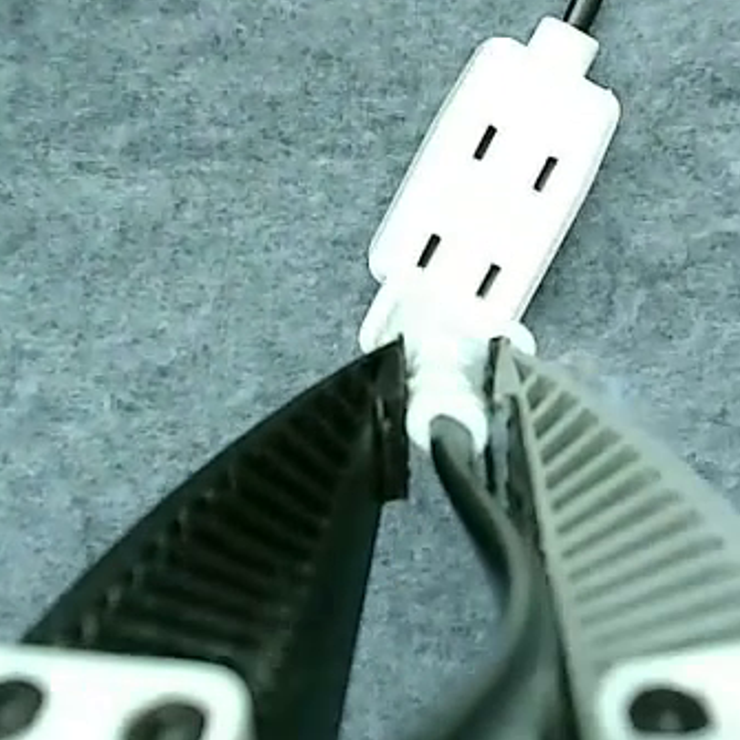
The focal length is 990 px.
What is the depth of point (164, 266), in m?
0.194
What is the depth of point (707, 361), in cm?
20.2
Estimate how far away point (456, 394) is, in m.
0.135
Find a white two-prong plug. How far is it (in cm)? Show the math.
Position in the image: (491, 193)
Opposite edges: (396, 197), (553, 256)
Size in the image = √((553 - 396)² + (256 - 197)²) = 168 px
Actual size ≈ 2.8 cm
Distance from the camera = focal length · actual size / size in the image = 990 · 2.8 / 168 = 16.5 cm
